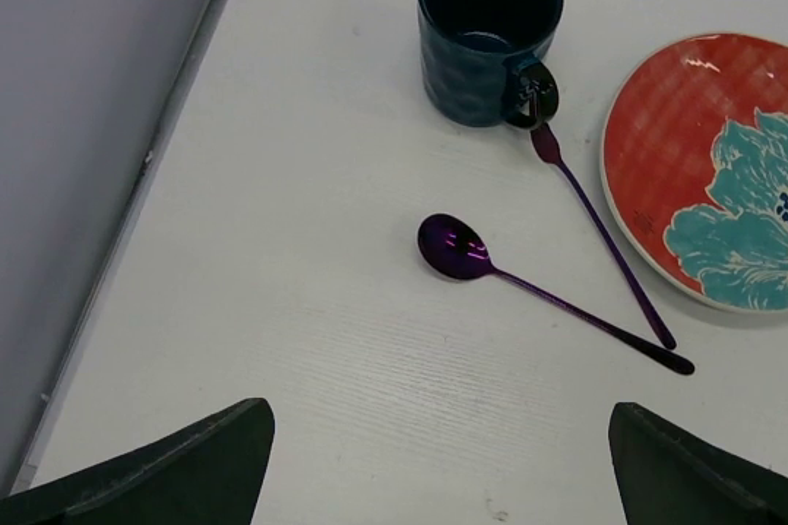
Of left or right, which half of the picture lacks the plate at (749,173)?
=> Left
To centre the plate at (749,173) in the frame, would a right or left pan of the camera help?
=> Right
